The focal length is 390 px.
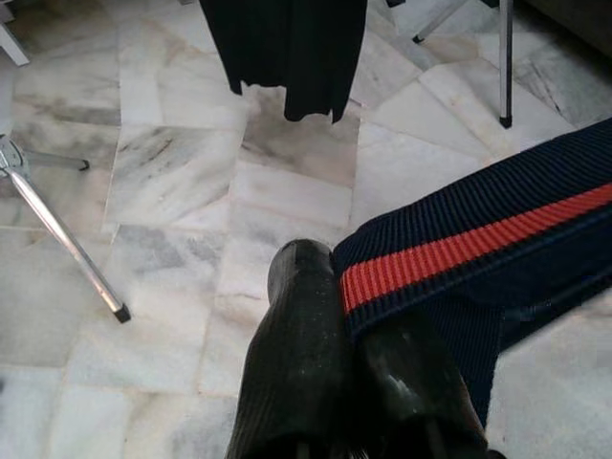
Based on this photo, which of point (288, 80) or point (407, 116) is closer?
point (288, 80)

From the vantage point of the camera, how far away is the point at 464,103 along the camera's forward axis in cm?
105.9

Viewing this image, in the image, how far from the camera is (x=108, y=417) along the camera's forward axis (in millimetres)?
708

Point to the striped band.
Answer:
[460, 252]

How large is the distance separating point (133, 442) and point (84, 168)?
636 mm

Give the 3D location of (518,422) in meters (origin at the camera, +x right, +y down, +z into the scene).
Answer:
(0.380, 0.351, 0.705)

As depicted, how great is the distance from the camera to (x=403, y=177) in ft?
3.110

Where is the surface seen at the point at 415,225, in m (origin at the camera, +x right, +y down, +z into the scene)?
(0.021, -0.001, 0.076)

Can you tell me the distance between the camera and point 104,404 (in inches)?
28.30

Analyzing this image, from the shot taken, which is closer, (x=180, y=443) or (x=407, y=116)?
(x=180, y=443)

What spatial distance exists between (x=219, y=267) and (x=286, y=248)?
0.785 m

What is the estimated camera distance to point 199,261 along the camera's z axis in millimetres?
846

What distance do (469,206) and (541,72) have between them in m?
1.306

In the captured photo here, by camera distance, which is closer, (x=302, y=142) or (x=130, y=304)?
(x=130, y=304)

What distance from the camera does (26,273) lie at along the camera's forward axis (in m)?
0.830

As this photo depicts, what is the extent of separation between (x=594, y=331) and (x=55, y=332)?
1096 mm

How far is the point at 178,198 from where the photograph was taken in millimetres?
915

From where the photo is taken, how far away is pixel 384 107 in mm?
1050
